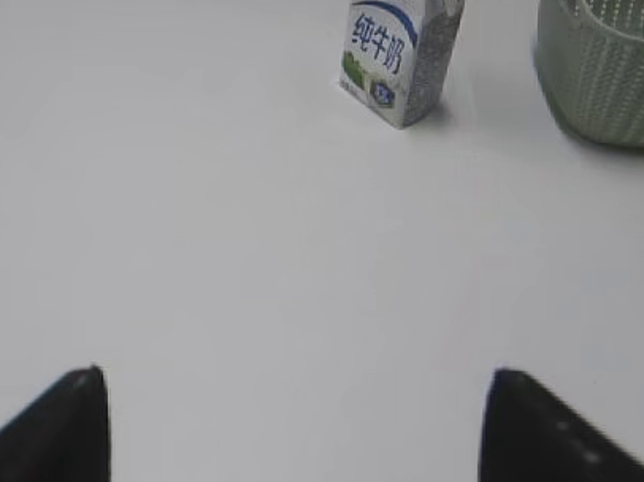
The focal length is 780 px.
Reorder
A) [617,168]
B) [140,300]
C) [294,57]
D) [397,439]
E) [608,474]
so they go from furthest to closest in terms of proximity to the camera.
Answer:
[294,57]
[617,168]
[140,300]
[397,439]
[608,474]

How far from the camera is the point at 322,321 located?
423 mm

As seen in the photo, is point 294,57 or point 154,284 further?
point 294,57

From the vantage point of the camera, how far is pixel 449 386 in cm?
40.3

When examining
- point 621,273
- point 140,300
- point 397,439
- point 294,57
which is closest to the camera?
point 397,439

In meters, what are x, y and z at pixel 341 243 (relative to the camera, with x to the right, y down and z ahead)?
(0.012, 0.001, 0.461)

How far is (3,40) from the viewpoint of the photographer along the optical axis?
56.6cm

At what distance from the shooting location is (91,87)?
1.768ft

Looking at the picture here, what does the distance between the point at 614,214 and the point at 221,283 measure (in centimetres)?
24.7

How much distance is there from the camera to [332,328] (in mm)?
421

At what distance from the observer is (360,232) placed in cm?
46.8

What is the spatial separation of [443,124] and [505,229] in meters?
0.099

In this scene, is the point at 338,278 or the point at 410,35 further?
the point at 410,35

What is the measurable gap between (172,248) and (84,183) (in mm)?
78

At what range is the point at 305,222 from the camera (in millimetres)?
469

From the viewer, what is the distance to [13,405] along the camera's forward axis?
0.376 meters

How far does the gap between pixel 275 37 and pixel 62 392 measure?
20.44 inches

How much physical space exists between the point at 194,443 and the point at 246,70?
0.959 feet

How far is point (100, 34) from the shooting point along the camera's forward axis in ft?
1.903

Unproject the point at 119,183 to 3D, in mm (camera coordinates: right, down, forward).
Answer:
(-126, -36, 480)

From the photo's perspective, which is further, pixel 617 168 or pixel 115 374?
pixel 617 168

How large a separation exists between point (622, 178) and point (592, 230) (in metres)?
0.056

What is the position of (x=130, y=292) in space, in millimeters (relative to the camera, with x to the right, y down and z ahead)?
(-106, 28, 426)
